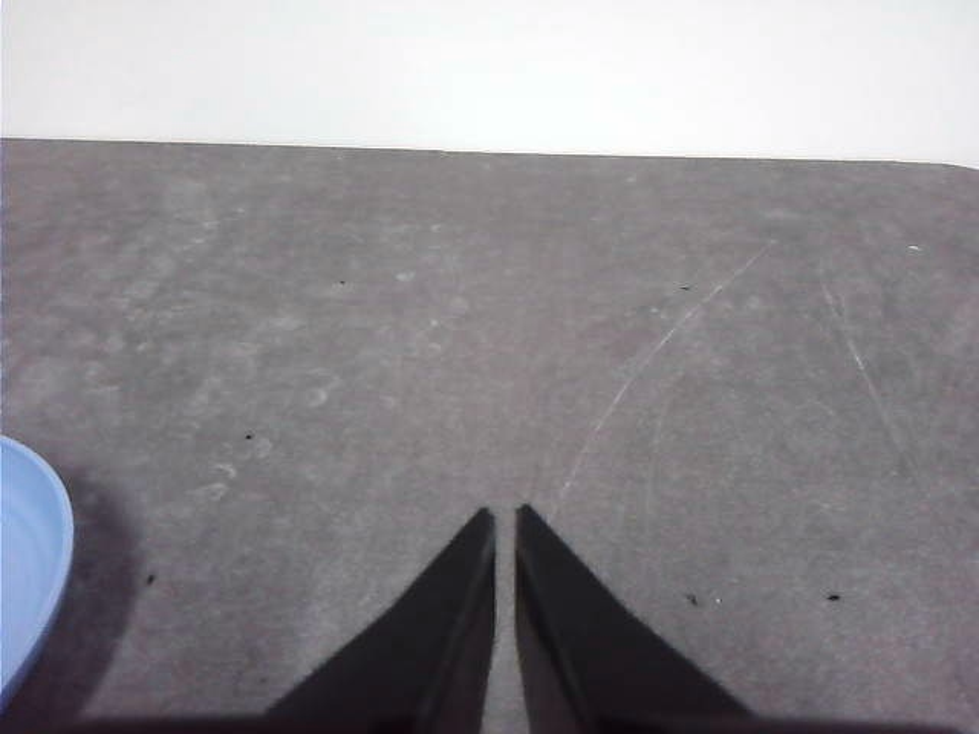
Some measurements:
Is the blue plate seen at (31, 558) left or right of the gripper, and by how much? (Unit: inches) 6.6 inches left
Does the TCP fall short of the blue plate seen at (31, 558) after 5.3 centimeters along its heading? yep
